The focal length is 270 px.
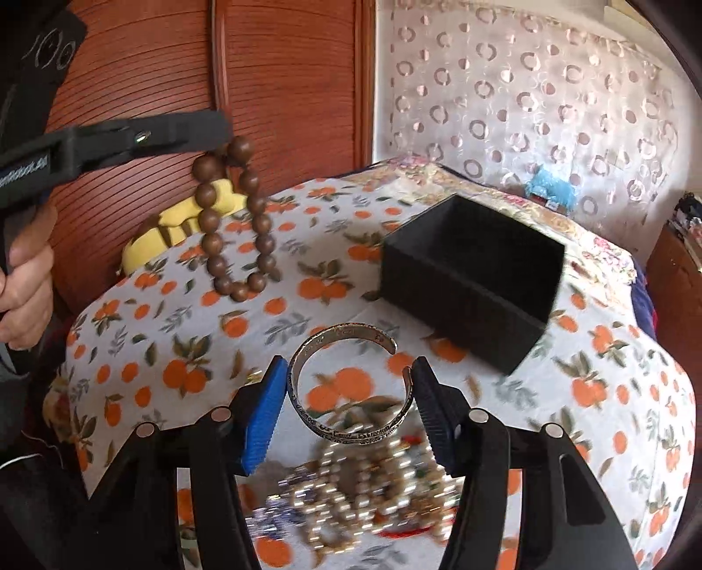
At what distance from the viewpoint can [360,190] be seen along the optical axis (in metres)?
0.384

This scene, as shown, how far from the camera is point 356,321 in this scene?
20.9cm

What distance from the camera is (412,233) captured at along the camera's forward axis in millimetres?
214

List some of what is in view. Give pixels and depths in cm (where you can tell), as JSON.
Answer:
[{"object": "silver open cuff bangle", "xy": [351, 436]}, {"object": "open black box", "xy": [461, 281], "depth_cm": 15.5}]

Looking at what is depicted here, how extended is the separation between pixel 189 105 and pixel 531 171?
1.993m

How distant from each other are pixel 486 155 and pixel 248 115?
64.65 inches

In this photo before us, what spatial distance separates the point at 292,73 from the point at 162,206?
0.659 meters

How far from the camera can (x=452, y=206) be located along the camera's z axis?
9.78 inches

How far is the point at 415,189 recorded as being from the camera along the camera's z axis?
1106 mm

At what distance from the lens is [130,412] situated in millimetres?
145

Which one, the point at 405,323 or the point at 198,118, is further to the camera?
the point at 405,323

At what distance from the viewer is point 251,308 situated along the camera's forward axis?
221 millimetres

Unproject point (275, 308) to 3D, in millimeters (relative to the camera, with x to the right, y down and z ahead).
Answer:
(-62, 10, 221)

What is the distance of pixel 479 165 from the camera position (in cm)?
166.3

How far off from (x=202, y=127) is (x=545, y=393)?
0.258 metres

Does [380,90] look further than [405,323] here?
Yes

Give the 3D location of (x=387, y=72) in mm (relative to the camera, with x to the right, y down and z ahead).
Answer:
(303, -1780, 1585)

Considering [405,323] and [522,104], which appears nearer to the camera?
[405,323]
